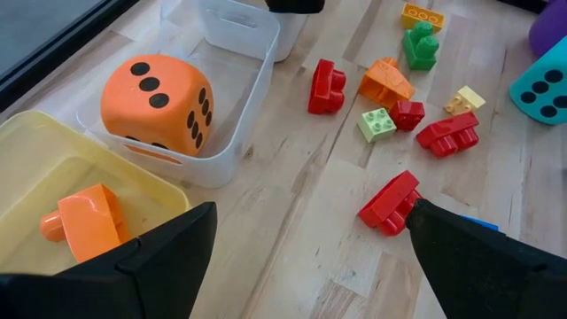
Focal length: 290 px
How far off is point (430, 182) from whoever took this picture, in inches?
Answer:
12.9 in.
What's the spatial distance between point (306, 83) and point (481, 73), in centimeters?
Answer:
26.6 cm.
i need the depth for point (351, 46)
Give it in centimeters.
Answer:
42.4 cm.
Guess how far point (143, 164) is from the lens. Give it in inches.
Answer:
11.5 in.
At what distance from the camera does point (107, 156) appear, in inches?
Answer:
10.8 in.
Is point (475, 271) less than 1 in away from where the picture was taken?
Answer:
No.
